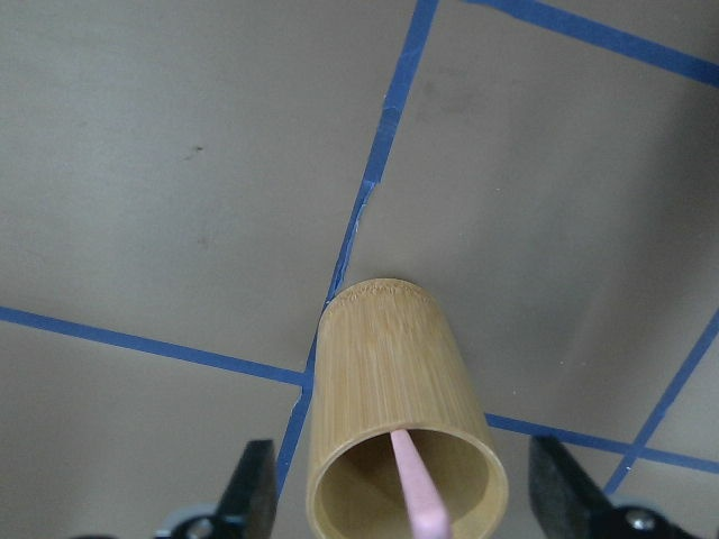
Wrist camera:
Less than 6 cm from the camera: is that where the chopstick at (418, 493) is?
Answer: No.
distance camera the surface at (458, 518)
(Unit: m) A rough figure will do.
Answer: 0.23 m.
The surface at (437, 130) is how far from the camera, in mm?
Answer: 273 mm.
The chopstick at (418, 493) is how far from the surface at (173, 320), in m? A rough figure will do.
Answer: 0.23 m.
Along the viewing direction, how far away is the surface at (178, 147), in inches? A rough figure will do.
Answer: 11 in.
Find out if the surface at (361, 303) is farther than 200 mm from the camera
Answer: Yes.
